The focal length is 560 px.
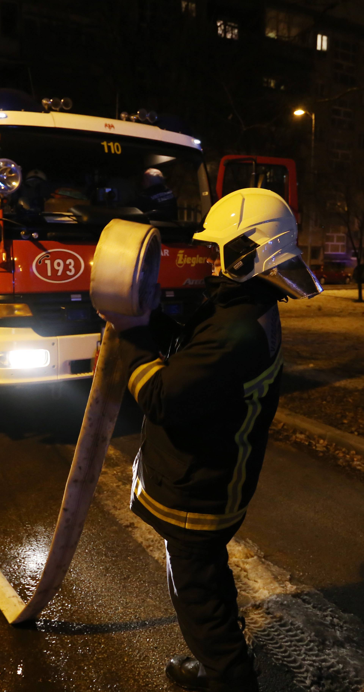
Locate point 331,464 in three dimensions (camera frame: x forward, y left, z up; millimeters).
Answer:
(4734, -1271, -1008)

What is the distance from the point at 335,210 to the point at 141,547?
125ft

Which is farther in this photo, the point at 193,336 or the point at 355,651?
the point at 355,651

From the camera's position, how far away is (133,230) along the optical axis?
1710mm

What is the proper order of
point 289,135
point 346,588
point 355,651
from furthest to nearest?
1. point 289,135
2. point 346,588
3. point 355,651

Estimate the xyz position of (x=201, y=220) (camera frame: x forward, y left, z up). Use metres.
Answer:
(5.88, -0.20, 1.33)

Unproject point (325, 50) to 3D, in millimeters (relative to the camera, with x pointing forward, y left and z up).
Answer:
(48531, -12532, 25766)

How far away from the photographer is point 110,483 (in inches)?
164

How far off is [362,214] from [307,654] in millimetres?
21280

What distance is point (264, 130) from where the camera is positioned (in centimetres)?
2606

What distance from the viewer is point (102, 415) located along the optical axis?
2.10m

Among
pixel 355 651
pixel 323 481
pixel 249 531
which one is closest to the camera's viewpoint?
pixel 355 651

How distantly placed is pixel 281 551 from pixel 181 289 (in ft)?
9.38

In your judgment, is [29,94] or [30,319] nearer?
[30,319]

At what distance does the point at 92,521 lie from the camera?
361 centimetres

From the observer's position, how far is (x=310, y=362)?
8.21 m

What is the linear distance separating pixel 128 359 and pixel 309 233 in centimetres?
4551

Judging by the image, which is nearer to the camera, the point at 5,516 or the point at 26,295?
the point at 5,516

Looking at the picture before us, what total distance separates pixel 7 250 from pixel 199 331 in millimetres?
3271

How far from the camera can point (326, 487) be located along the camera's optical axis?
167 inches

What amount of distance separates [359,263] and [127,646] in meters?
19.9

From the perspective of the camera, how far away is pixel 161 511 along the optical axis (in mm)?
1847

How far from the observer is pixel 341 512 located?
3.83 m
